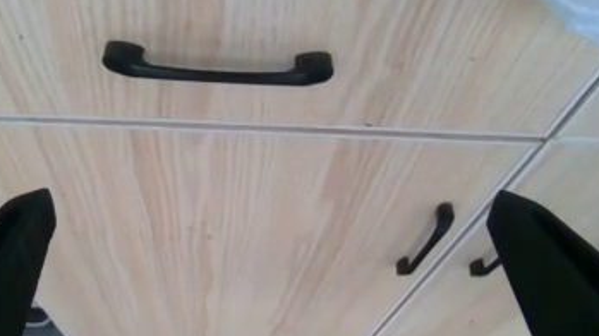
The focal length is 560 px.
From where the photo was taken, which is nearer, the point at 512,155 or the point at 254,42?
the point at 254,42

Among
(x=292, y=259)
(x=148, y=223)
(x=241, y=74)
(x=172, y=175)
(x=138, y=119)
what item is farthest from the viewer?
(x=292, y=259)

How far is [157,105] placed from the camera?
357 mm

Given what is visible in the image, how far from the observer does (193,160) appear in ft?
1.340

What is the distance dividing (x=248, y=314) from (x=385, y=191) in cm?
31.2

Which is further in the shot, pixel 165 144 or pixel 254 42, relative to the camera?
pixel 165 144

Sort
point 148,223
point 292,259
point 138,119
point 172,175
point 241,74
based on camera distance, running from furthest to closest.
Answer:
point 292,259 → point 148,223 → point 172,175 → point 138,119 → point 241,74

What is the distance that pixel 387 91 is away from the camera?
14.17 inches

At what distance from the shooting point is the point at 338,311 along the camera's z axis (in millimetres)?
688

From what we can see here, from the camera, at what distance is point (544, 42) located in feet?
1.092

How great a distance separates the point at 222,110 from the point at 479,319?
50.5cm

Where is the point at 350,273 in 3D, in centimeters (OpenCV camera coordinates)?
(5.3, 10.9, 59.0)

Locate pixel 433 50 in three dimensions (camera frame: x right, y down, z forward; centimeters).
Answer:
(7.3, -6.4, 33.4)

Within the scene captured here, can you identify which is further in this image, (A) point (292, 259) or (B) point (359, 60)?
(A) point (292, 259)

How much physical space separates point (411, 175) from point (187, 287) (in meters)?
0.291

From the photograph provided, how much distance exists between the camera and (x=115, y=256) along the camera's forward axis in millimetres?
536

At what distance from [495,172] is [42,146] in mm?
327

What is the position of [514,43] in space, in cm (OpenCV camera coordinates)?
(11.5, -6.6, 33.3)

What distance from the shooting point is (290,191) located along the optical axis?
0.452m

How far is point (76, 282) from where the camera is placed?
58.7 cm

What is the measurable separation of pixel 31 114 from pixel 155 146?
83 mm

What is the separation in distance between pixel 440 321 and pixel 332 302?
0.518ft

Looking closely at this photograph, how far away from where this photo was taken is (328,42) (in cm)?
32.4
